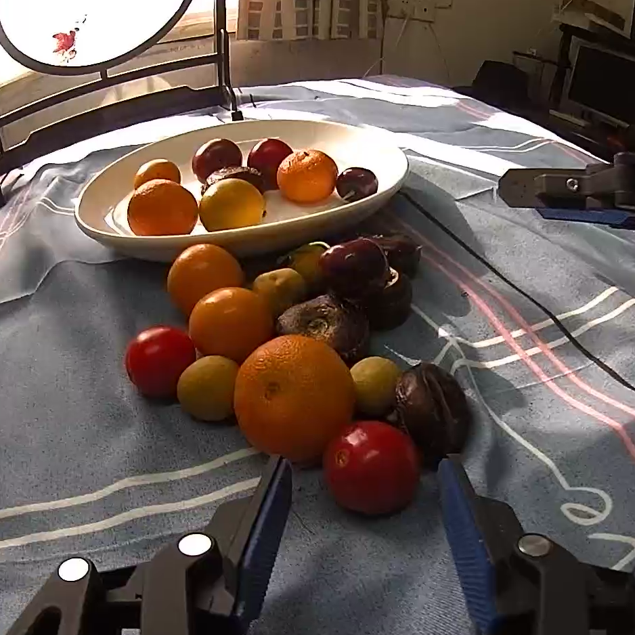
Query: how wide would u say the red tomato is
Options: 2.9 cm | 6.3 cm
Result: 2.9 cm
